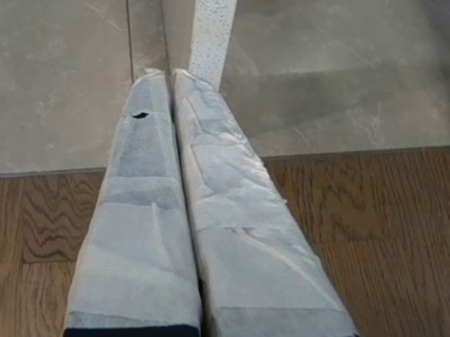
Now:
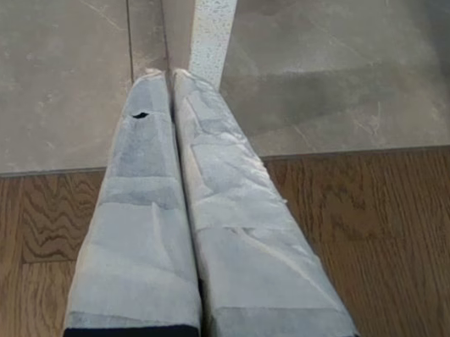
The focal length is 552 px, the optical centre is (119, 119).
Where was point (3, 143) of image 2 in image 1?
[3, 143]
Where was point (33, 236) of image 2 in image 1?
[33, 236]
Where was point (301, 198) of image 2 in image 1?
[300, 198]
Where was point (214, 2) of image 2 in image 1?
[214, 3]
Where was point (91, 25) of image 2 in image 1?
[92, 26]
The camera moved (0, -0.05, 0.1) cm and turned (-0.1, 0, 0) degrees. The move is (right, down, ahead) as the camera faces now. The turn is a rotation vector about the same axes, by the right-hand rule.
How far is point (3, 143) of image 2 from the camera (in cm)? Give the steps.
In image 1: (3, 143)
Lens distortion: small
With the camera's turn undone = (3, 143) rotated by (0.1, 0, 0) degrees = (3, 142)
Parallax in y = 142 − 143 = -1 px, too small to triangulate
Depth ≈ 83.6 cm
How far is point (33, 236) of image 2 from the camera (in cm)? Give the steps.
In image 1: (33, 236)
Lens distortion: small
With the camera's turn undone = (33, 236) rotated by (0.1, 0, 0) degrees = (33, 235)
Parallax in y = 235 − 236 = -1 px, too small to triangulate
Depth ≈ 76.4 cm
